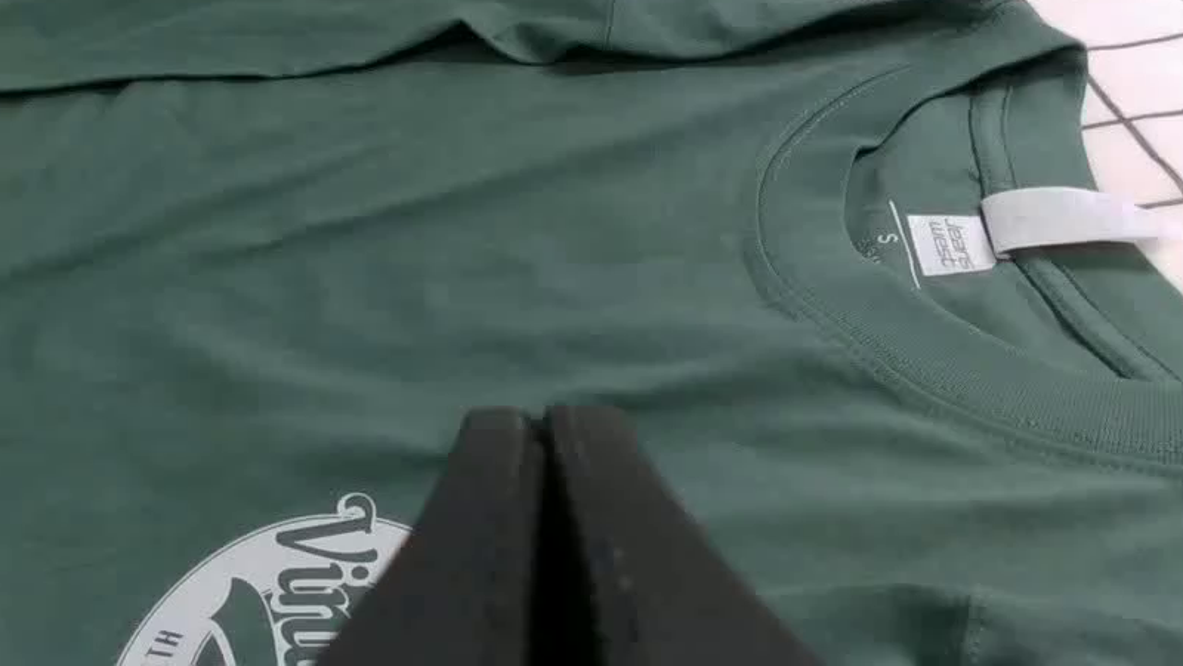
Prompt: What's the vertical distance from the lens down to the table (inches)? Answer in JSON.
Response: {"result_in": 9.1}

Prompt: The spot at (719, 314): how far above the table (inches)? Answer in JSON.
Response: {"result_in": 0.0}

